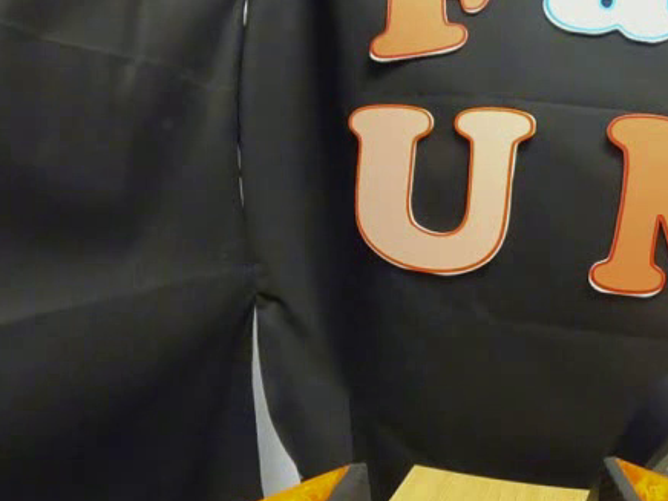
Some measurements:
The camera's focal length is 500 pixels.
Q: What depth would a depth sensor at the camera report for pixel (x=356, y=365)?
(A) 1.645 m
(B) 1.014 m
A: B
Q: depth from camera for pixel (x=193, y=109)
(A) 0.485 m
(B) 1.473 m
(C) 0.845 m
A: C
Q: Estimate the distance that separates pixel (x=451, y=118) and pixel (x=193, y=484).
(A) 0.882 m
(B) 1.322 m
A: A
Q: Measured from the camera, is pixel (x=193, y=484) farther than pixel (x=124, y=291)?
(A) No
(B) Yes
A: B
